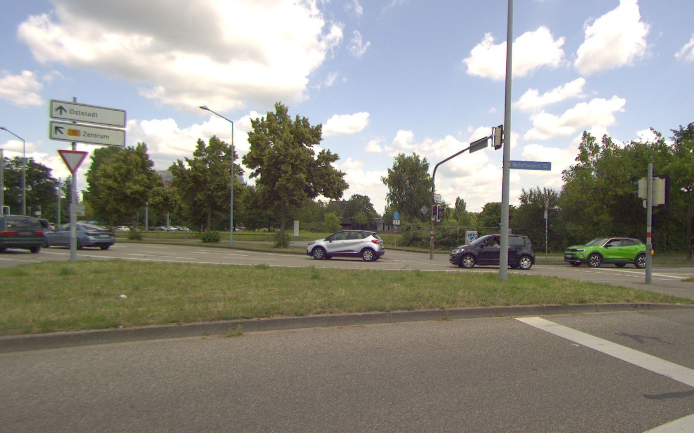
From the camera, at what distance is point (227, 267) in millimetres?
11591

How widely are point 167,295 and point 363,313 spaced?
311cm

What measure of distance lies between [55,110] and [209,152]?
80.5ft

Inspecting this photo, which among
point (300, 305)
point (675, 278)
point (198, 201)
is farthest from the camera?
point (198, 201)

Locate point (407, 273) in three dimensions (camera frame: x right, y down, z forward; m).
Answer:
(1.48, 1.34, 10.52)

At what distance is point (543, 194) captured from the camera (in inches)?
1004

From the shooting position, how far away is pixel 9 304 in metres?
6.27

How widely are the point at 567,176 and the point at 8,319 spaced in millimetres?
32257

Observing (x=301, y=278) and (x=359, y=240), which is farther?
(x=359, y=240)

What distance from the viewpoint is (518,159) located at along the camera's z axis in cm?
1061

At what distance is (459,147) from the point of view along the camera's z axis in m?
21.7

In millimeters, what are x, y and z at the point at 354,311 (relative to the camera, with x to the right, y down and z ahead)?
(111, 1377, 6535)

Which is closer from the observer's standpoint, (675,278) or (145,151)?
(675,278)

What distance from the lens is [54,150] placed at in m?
13.8

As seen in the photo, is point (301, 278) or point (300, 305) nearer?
point (300, 305)

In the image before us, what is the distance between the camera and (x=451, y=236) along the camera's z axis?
112ft

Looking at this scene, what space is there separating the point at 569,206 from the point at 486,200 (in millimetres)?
6252

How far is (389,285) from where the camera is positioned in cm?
855

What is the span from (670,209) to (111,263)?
117 ft

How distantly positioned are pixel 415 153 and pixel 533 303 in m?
51.9

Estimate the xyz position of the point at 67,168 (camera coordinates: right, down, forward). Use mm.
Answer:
(-8609, -1392, 14245)

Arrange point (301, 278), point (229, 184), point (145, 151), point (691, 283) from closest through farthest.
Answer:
point (301, 278) → point (691, 283) → point (229, 184) → point (145, 151)

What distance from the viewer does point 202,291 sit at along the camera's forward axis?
7.44 meters
